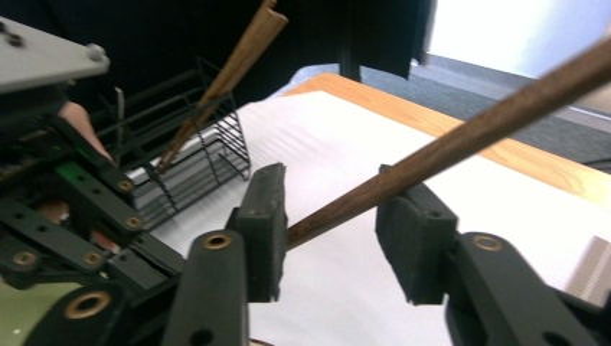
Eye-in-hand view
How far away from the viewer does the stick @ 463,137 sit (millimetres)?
68 millimetres

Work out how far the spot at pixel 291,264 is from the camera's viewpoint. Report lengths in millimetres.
310 millimetres

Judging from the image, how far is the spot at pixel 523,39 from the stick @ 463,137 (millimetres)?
1796 millimetres

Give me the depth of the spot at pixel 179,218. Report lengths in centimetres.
37.4 centimetres

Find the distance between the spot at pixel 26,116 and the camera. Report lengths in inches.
4.5 inches

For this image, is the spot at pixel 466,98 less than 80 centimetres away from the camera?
no

